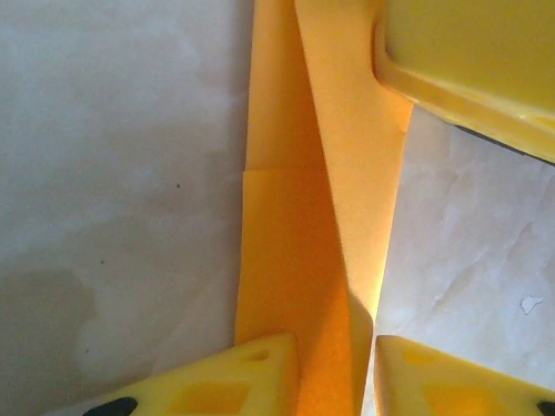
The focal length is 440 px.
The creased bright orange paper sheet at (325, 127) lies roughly forty-nine millimetres from the fingertips.
